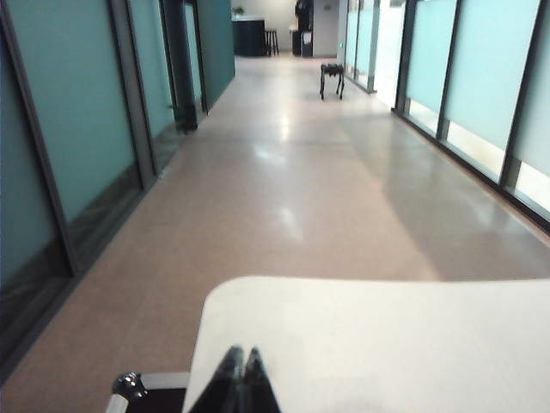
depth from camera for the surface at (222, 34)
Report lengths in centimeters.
Roughly 517.3 cm.
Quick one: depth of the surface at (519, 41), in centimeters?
Roughly 217.1 cm.
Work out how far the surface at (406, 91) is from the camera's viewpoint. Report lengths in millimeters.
Roughly 3913 mm.
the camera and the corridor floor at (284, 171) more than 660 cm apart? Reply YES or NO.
NO.
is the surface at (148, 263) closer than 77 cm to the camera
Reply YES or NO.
NO.
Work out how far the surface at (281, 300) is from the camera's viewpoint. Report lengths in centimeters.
Roughly 40.0 cm.
